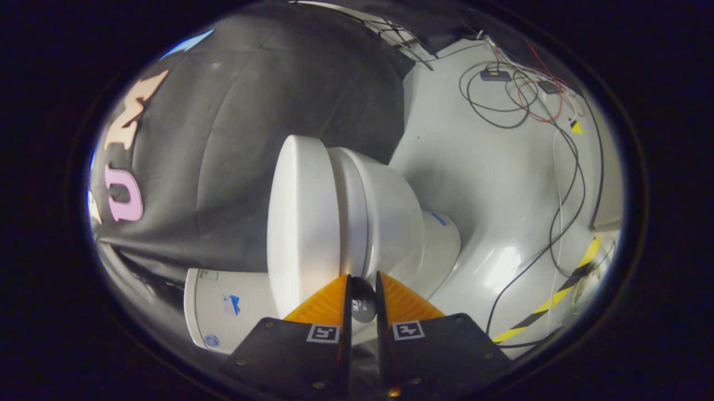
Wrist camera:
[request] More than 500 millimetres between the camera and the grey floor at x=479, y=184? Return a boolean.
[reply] False
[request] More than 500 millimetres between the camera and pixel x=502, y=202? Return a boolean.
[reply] False
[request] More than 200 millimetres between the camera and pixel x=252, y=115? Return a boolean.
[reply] True
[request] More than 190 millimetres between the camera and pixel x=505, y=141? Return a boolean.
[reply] True
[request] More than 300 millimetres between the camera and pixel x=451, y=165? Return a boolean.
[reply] True
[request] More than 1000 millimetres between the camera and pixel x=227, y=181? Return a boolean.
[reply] False
